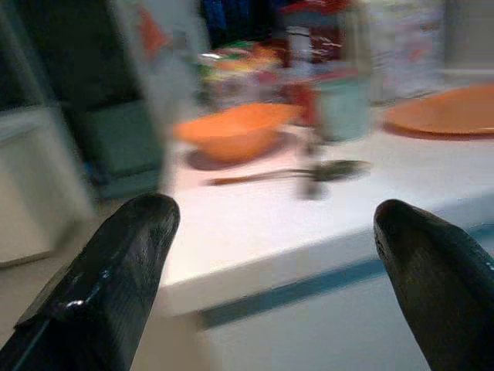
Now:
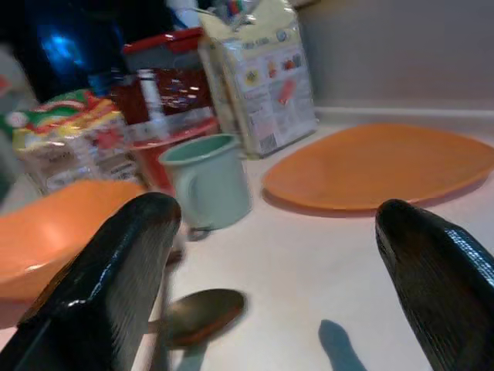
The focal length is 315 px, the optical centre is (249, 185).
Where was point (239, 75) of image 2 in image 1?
[378, 34]
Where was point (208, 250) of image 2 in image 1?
[340, 149]
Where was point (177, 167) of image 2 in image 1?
[329, 91]
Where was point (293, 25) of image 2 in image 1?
out of view
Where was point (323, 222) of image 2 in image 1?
[428, 142]
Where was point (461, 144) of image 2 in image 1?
out of view
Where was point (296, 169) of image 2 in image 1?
[413, 111]
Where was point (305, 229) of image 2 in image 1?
[413, 144]
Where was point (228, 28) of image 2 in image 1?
out of view
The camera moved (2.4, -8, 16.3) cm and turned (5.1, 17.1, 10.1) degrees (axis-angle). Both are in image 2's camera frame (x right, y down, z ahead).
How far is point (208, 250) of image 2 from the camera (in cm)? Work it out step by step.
Match in image 1: (340, 149)
Lens distortion: small
Without the rotation = (340, 149) rotated by (-5.1, -17.1, -10.1) degrees = (239, 171)
Disparity in y = 171 - 250 = -79 px
Pixels from centre = 171 - 185 = -14 px
Depth = (focal length * move down - pixels from centre * move ahead) / disparity = (315 * (-8) - (-14) * 16.3) / (-79) = (-2520 - (-228.2)) / (-79) = -2291.8 / (-79) = 29.0 cm
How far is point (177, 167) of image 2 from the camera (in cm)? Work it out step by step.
Match in image 1: (329, 91)
Lens distortion: small
Without the rotation = (329, 91) rotated by (-5.1, -17.1, -10.1) degrees = (219, 119)
Disparity in y = 119 - 167 = -48 px
Pixels from centre = 119 - 185 = -66 px
Depth = (focal length * move down - pixels from centre * move ahead) / disparity = (315 * (-8) - (-66) * 16.3) / (-48) = (-2520 - (-1075.8)) / (-48) = -1444.2 / (-48) = 30.1 cm
